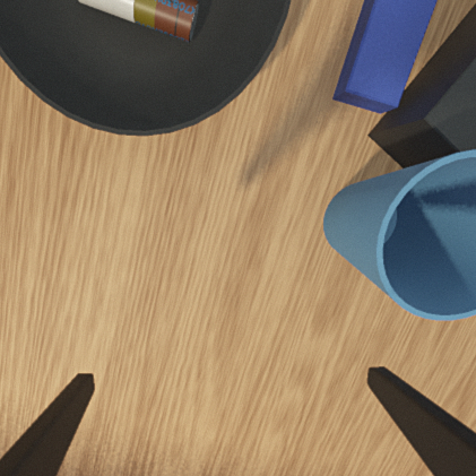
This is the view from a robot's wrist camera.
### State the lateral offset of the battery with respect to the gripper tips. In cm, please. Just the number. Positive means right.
-3.8

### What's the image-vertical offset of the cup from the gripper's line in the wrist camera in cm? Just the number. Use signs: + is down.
-4.6

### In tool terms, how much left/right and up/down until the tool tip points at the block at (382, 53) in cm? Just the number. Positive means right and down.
[+10.1, -15.5]

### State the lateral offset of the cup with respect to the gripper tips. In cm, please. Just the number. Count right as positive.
+14.4

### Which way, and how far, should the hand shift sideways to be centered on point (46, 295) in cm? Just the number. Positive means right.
-13.6

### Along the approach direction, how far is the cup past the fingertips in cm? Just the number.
9.2

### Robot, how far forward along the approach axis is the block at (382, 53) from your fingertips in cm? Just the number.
11.2

